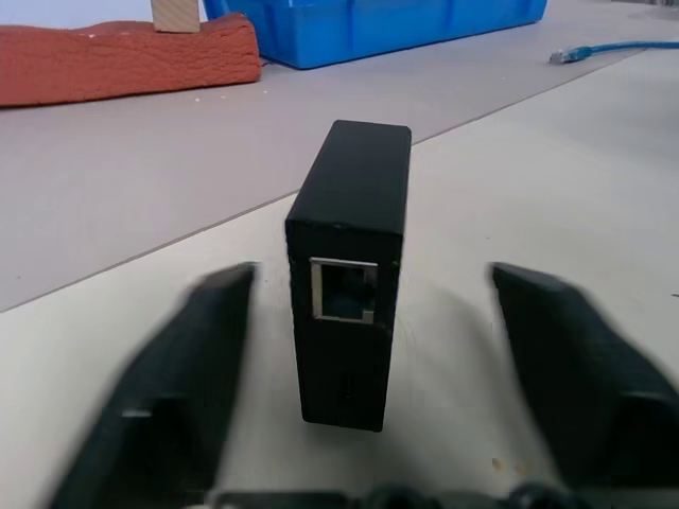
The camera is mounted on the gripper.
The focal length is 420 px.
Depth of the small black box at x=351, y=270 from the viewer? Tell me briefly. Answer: Somewhere near 7.4 centimeters.
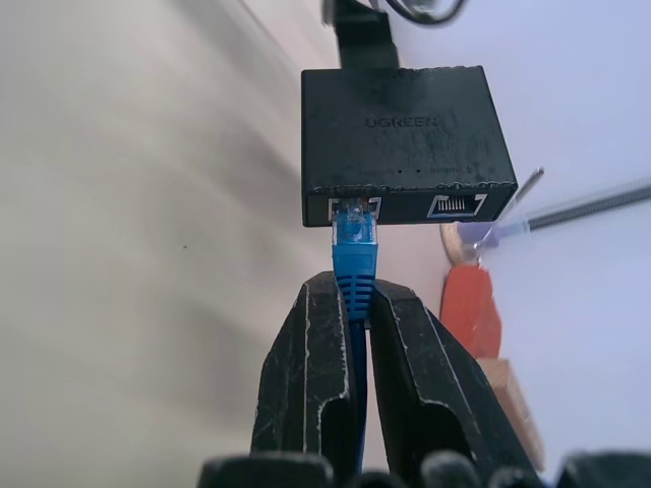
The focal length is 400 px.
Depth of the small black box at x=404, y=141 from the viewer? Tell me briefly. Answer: Somewhere near 11.6 centimeters.
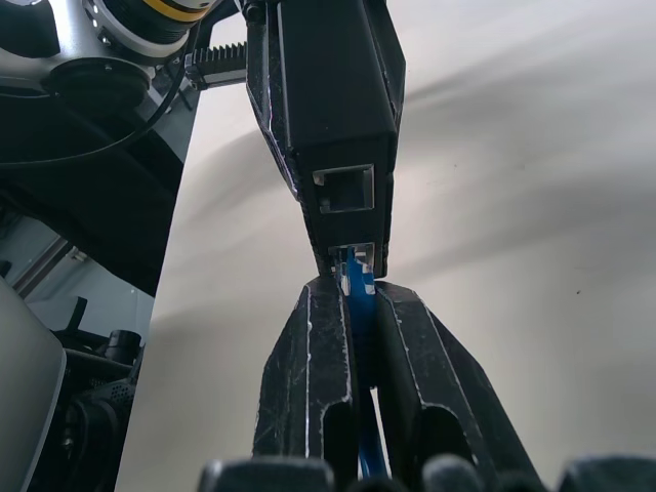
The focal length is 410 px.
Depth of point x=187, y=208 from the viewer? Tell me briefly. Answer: Somewhere near 33.2 centimeters.
